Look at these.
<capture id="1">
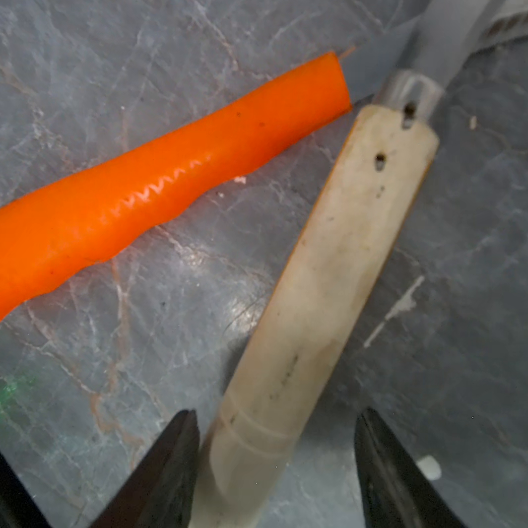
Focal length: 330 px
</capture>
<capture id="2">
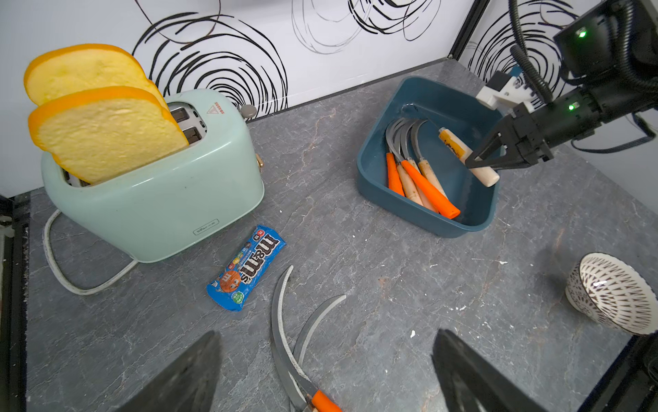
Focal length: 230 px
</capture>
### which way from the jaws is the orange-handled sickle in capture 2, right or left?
right

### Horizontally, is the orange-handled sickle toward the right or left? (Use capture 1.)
left

